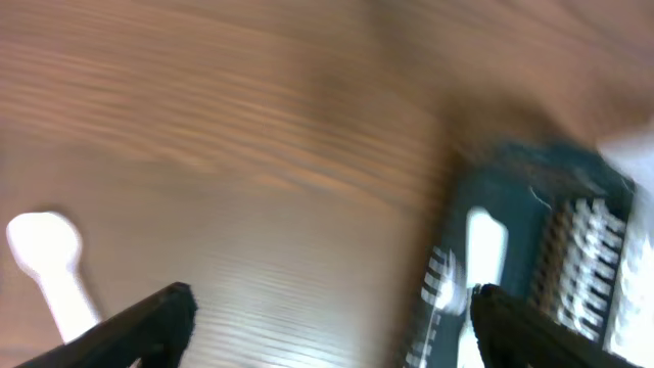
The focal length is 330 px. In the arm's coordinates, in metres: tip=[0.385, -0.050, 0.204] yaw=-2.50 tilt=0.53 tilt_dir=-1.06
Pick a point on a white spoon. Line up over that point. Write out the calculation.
White spoon: at (44, 238)
Going straight down, the gripper lands at: (311, 237)
Gap right in the picture ≈ -0.240 m
Gap up in the picture ≈ -0.003 m
Picture right, in the arm's axes = (cos(yaw), sin(yaw)) = (cos(-2.50), sin(-2.50)) = (-0.801, -0.598)
Picture up, in the arm's axes = (-sin(yaw), cos(yaw)) = (0.598, -0.801)
Move = gap right * picture right + gap up * picture up = -0.240 * (-0.801, -0.598) + (-0.003) * (0.598, -0.801) = (0.190, 0.146) m
Goal = tip + move = (0.385, -0.050) + (0.190, 0.146) = (0.575, 0.096) m
Length of the move = sqrt(0.190^2 + 0.146^2) = 0.240 m
Lined up already (within 0.02 m)? 0.240 >= 0.02, so no
